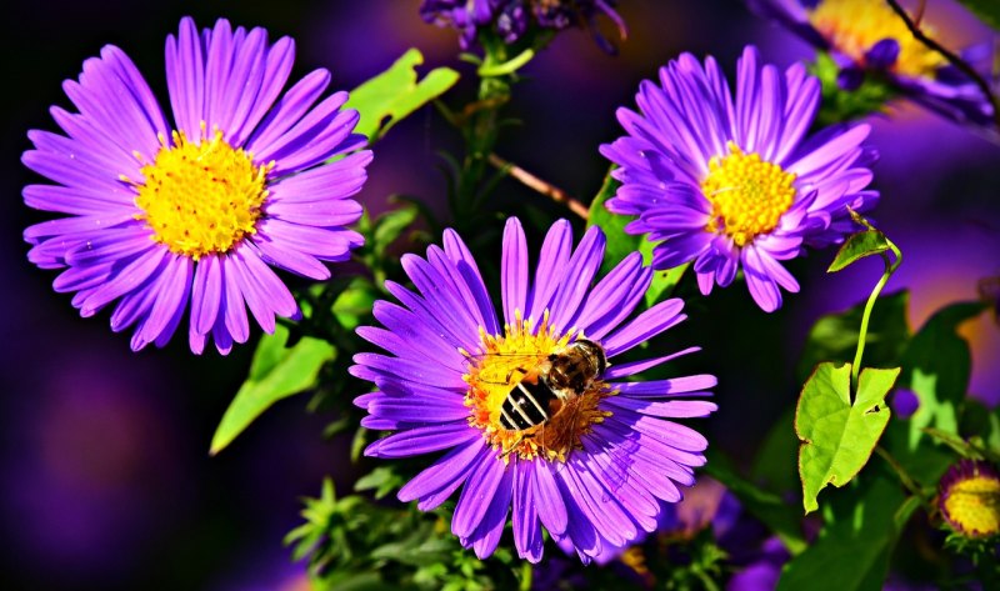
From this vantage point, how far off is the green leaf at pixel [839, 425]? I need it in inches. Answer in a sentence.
The range from the camera to the green leaf at pixel [839, 425] is 6.3 inches.

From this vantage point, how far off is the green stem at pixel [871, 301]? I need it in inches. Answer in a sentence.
The range from the camera to the green stem at pixel [871, 301] is 6.4 inches.

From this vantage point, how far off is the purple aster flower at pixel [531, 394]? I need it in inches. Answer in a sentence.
The range from the camera to the purple aster flower at pixel [531, 394] is 6.6 inches.

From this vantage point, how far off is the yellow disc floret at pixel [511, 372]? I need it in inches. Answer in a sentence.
The range from the camera to the yellow disc floret at pixel [511, 372] is 6.8 inches.

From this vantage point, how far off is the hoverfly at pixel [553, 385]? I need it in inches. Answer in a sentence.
The range from the camera to the hoverfly at pixel [553, 385] is 6.6 inches.

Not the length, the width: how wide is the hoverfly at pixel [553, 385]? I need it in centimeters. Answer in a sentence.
The true width of the hoverfly at pixel [553, 385] is 0.5 centimeters.

